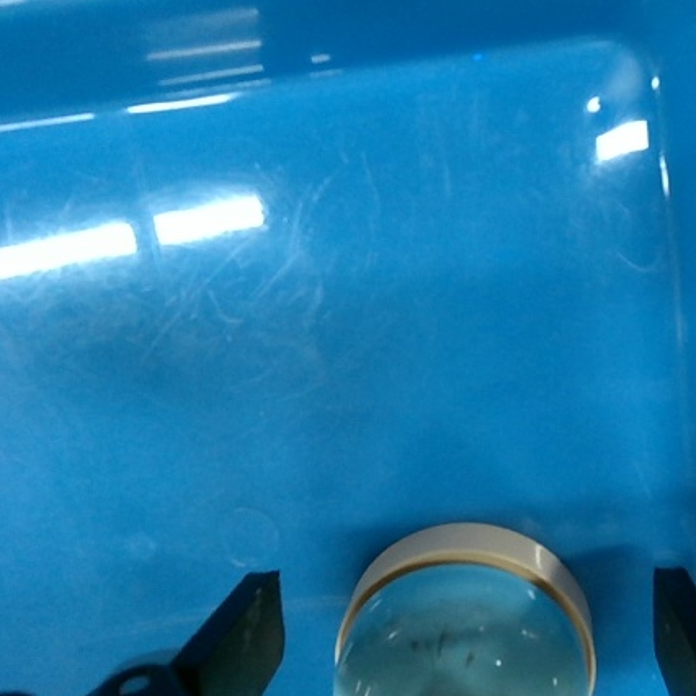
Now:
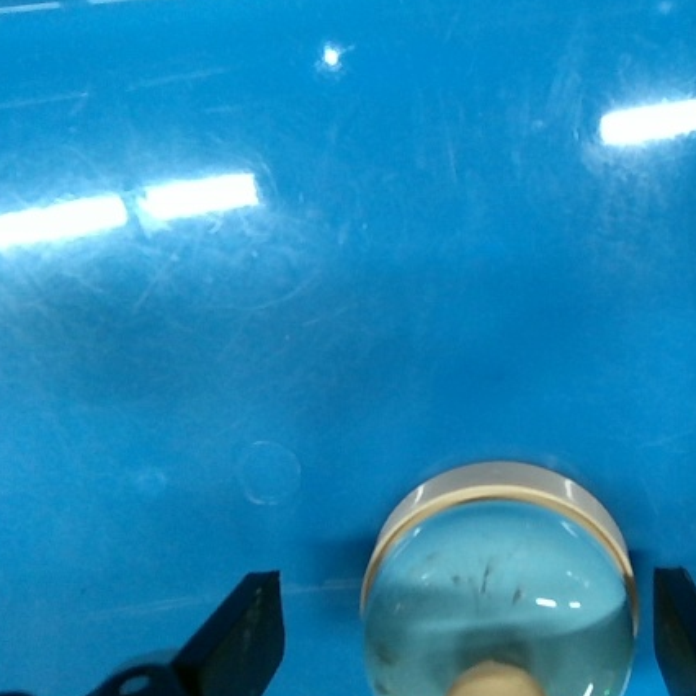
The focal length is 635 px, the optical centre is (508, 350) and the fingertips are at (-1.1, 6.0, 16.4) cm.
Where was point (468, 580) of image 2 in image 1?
[425, 645]
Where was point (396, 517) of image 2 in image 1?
[371, 572]
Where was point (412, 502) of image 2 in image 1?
[385, 560]
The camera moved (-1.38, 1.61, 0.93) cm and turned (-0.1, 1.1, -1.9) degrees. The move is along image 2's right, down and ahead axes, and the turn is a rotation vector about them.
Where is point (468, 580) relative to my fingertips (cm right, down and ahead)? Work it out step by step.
Same point in image 1: (425, 645)
Lens distortion: small
Corrected for the turn = (425, 645) rotated by (0.1, -1.1, 1.9) degrees = (403, 641)
Disparity in x = 403 - 468 = -65 px
Pixels from centre = 403 - 508 = -105 px
Depth = (focal length · move right - pixels from centre · move ahead) / disparity = (635 · (-1.38) - (-105) · 0.93) / (-65) = (-876.3 - (-97.65)) / (-65) = -778.65 / (-65) = 12.0 cm
Right of the camera = (x - centre x) · depth / focal length = (468 - 508) · 12.0 / 635 = -0.8 cm
Down from the camera = (y - centre y) · depth / focal length = (580 - 350) · 12.0 / 635 = 4.3 cm
Offset = (right, down, depth) - fingertips = (-0.8, 4.3, 12.0) - (-1.1, 6.0, 16.4) = (0.3, -1.7, -4.4) cm
Would the fingertips close on that exact spot? no
